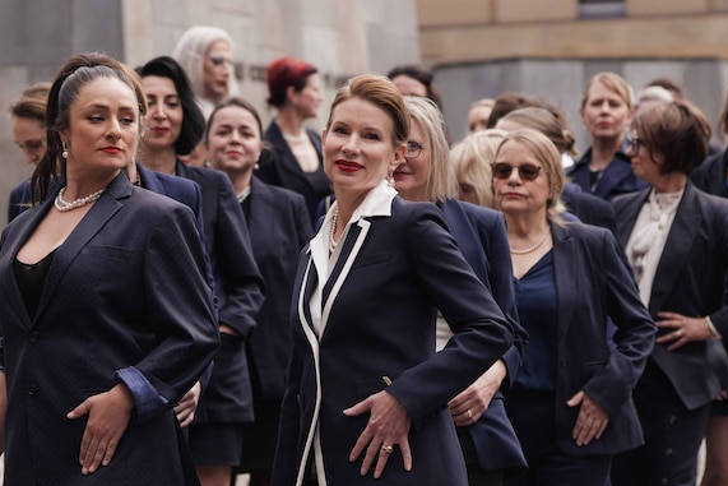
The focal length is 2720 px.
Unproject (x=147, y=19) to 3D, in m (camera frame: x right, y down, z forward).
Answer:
(-1.96, -2.02, 24.76)

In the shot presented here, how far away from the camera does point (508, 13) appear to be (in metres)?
48.2

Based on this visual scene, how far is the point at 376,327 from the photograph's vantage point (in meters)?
6.71

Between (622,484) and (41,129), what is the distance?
2.61m

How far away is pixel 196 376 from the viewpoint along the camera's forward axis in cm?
682

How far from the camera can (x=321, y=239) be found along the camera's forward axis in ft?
23.2

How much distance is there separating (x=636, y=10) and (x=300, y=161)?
35.0m

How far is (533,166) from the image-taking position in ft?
29.9

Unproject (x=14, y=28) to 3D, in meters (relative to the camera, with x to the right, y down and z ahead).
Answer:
(-3.12, -1.91, 24.43)

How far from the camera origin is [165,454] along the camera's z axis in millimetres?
6765

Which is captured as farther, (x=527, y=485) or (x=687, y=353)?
(x=687, y=353)

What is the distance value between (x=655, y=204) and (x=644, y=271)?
30 centimetres

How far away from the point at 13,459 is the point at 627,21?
41209 millimetres

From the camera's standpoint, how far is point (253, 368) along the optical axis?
10425mm

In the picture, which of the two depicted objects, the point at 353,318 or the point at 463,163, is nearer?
the point at 353,318

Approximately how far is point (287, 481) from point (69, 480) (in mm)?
593

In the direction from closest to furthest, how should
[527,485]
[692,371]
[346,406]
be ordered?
1. [346,406]
2. [527,485]
3. [692,371]

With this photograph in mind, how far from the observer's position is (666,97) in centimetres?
1409

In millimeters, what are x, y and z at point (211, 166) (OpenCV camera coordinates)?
(-614, -307, 10944)

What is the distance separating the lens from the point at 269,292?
1072 centimetres

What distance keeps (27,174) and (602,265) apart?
622 inches

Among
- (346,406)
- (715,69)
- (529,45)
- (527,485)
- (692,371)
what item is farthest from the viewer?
(529,45)

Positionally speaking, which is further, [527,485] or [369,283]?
[527,485]
